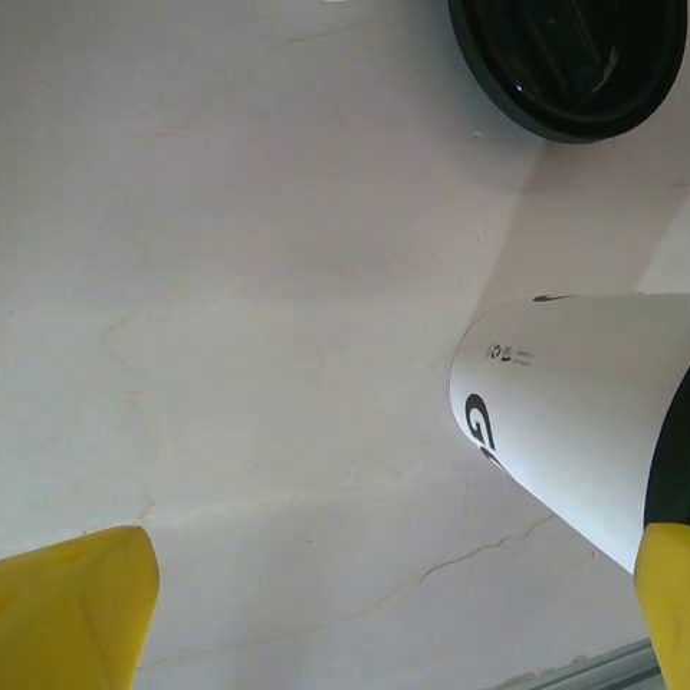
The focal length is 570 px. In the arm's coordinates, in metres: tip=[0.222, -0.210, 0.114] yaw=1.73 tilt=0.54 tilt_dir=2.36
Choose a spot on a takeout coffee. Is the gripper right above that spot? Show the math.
Takeout coffee: at (572, 417)
Where the gripper would land: (260, 416)
Gap right in the image ≈ 0.061 m
Gap up in the image ≈ 0.009 m
Image right, in the arm's axes = (cos(yaw), sin(yaw)) = (cos(1.73), sin(1.73)) = (-0.159, 0.987)
Image up, in the arm's axes = (-sin(yaw), cos(yaw)) = (-0.987, -0.159)
Move = gap right × image right + gap up × image up = 0.061 × (-0.159, 0.987) + 0.009 × (-0.987, -0.159) = (-0.019, 0.059) m
Goal = tip + move = (0.222, -0.210) + (-0.019, 0.059) = (0.203, -0.151) m
Length of the move = √((-0.019)² + 0.059²) = 0.062 m
Lined up (within 0.02 m)? 0.062 ≥ 0.02, so no
